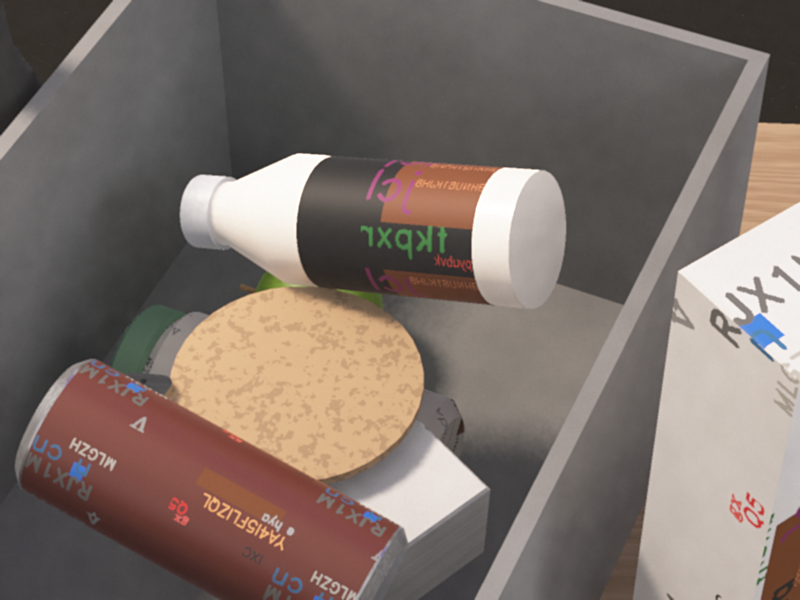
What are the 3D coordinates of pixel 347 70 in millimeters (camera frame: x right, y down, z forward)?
(-24, -104, 957)

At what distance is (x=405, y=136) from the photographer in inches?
38.24

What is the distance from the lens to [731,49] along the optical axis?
2.815 feet

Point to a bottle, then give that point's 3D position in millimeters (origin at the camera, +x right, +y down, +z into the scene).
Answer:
(389, 227), at (-4, -28, 803)

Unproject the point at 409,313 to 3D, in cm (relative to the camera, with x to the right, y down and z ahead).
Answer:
(0.4, 0.6, 98.6)

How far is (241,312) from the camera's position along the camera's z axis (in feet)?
2.742

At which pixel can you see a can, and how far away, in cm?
[199,496], 72.1 cm

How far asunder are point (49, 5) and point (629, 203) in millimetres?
607

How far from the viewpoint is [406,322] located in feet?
3.223

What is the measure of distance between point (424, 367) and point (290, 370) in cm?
15.8

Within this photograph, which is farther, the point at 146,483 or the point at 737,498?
the point at 146,483

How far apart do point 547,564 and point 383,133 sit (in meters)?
0.294

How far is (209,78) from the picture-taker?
3.220 feet

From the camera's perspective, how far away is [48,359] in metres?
0.913

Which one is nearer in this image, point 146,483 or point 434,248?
point 146,483

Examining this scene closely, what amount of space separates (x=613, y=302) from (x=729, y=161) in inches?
6.28

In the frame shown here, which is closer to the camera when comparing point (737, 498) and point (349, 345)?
point (737, 498)

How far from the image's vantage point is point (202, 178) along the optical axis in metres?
0.866

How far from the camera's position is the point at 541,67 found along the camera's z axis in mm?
905
